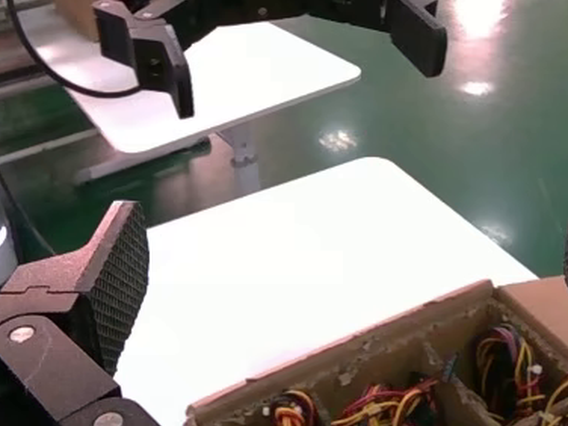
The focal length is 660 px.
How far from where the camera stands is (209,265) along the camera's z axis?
0.917 meters

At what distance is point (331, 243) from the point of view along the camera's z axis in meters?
0.935

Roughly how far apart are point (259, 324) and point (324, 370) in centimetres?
35.1

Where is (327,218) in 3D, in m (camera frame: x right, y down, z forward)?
(0.065, 0.007, 0.989)

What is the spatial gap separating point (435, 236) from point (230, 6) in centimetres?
67.7

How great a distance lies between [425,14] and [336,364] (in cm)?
27.1

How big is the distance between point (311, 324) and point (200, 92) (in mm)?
772

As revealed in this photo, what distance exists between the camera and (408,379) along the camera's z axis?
0.483 meters

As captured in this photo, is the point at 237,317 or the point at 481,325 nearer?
the point at 481,325

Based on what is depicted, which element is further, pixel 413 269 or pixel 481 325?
pixel 413 269

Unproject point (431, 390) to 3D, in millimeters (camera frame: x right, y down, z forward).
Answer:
(102, 123, 457)

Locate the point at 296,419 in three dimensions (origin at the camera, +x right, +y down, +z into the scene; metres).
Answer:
(0.008, 0.127, 0.413)

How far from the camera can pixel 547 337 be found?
461 millimetres

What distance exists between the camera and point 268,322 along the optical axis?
814 mm

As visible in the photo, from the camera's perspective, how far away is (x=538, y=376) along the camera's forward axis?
44.6cm

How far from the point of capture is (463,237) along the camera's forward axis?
931 millimetres

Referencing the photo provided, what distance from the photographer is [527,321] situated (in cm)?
47.7

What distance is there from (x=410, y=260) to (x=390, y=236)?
6.3cm

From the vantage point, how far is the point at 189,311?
839 millimetres

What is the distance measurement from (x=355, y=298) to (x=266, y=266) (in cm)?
13.7
